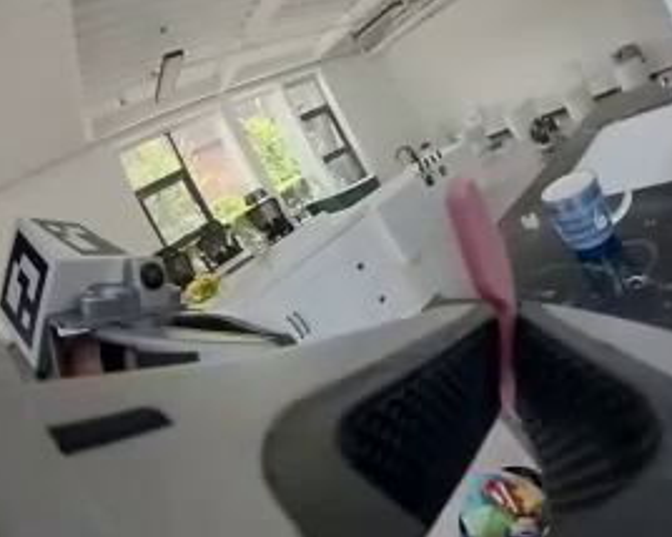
Q: What distance is the surface at 169,28 from the camera at (m)? Roughly is fine.
A: 3.3
Q: How far would I have to move to get from the cup near 580,209 to the surface at 206,292 in a straight line (m)? Roughly is fine.
A: 1.7
Q: the depth at the cup near 580,209 (m)? Roughly is fine.
A: 0.4
Q: camera to the surface at 352,18 longer than camera to the surface at 322,56? Write 1 for yes and 0 for no.
A: 0
Q: How far is the surface at 236,307 to the surface at 352,18 (m)? Roughly is fine.
A: 4.7
